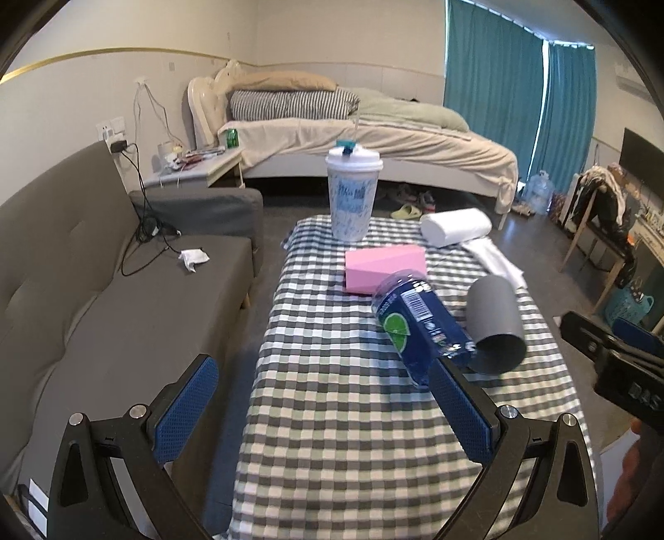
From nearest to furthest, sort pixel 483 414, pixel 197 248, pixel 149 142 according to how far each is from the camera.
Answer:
pixel 483 414 < pixel 197 248 < pixel 149 142

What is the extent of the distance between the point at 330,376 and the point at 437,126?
6.915ft

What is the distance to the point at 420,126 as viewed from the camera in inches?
56.55

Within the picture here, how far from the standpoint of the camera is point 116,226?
673 mm

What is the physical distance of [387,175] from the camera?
1425 millimetres

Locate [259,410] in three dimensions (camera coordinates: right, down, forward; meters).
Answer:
(-0.058, 0.116, 0.210)

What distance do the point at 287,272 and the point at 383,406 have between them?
0.728 ft

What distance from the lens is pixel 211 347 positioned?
54.4 centimetres

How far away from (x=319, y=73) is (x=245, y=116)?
1513 mm

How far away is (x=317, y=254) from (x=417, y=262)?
157 millimetres

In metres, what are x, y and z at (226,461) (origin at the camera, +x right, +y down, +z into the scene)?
(-0.252, 0.467, 0.521)

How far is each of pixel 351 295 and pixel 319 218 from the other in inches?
8.52

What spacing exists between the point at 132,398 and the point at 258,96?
1750 millimetres

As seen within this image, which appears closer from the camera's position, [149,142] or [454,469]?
[454,469]

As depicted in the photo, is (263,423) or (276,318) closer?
(263,423)

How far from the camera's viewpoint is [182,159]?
101.8 cm

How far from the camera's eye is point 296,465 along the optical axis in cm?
17.3

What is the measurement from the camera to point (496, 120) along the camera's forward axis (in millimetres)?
2181

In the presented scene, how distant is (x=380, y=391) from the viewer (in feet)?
0.744

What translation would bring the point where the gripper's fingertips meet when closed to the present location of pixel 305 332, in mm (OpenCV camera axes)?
(-19, 19, 149)

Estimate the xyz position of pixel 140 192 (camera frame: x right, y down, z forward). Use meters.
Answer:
(-0.716, -0.360, 0.769)

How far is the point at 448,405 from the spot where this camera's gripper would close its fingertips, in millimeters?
70

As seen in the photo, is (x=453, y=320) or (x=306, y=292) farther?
(x=306, y=292)

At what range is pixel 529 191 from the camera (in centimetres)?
202.3

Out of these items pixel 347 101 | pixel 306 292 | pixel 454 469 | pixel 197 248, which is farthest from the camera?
pixel 347 101

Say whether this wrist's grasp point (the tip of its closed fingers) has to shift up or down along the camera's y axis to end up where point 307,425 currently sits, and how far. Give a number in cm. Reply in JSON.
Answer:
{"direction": "down", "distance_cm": 9.0}

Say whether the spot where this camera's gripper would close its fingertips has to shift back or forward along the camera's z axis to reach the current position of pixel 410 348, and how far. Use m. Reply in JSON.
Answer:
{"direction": "forward", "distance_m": 0.084}
